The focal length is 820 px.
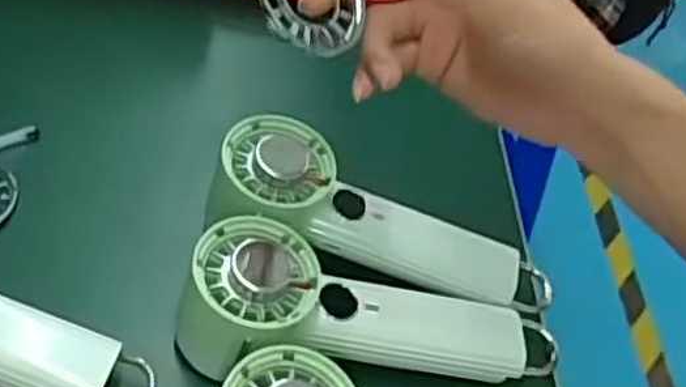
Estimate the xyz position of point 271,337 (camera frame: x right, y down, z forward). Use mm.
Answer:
(-34, 67, 381)

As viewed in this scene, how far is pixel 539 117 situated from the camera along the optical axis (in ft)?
1.29

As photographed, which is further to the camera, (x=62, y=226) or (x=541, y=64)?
(x=62, y=226)

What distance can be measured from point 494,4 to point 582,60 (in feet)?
0.17

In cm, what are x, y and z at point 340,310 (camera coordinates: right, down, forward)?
(-0.2, 5.9, 41.8)

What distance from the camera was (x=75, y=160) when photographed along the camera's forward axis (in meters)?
0.59

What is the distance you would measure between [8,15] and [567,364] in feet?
3.57

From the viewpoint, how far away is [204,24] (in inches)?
24.17

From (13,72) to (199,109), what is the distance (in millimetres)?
141

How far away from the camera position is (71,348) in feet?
1.29

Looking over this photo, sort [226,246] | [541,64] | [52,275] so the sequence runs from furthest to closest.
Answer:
[52,275], [226,246], [541,64]

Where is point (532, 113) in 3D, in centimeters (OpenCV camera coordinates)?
(8.8, -3.8, 39.1)

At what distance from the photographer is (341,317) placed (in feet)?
1.36

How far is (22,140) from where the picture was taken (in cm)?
50.2

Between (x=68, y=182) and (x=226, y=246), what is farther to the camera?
(x=68, y=182)

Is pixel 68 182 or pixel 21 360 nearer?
pixel 21 360

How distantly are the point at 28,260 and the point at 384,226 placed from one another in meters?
0.27

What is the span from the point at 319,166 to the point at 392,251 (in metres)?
0.06

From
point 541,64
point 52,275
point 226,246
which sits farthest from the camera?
point 52,275

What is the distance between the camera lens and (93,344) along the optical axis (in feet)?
1.31

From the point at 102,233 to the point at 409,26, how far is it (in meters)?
0.31

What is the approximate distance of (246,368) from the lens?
0.36 m

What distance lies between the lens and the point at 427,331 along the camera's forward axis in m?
0.43
